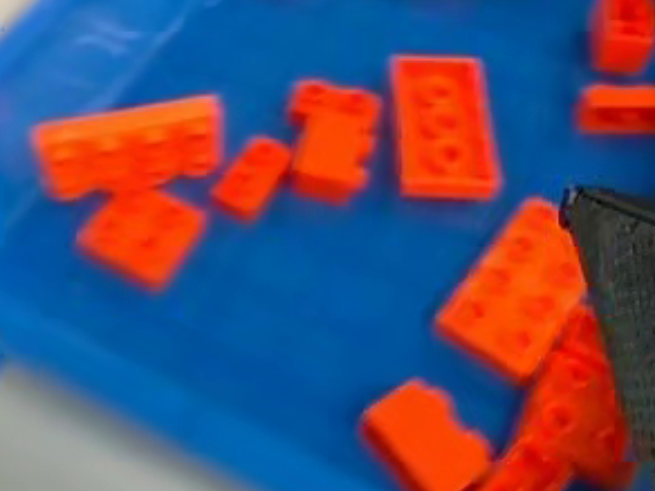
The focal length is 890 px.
Tell me: the spot at (303, 211) or the spot at (429, 447), which is nearer the camera?
the spot at (429, 447)

how far apart the spot at (180, 146) and the spot at (467, 344)
Report lengths in cm.
11 cm

Depth order question: does the spot at (467, 344) come after the spot at (43, 348) going away from the camera?
yes

Work out how far the spot at (180, 146) is from the camera's viewpoint. Report lengths in cm.
29 cm

distance the spot at (43, 348) and the spot at (595, 263)
Report lengths in cm.
15 cm

Please tell me the depth of the spot at (595, 263) as seen from the camera. Report lengths in cm.
10 cm

What's the spatial distance between the spot at (429, 447) and the spot at (303, 211)? Report lengths in cm.
9 cm

Estimate the distance from the camera to the spot at (133, 52). Report lengths in cm.
32 cm

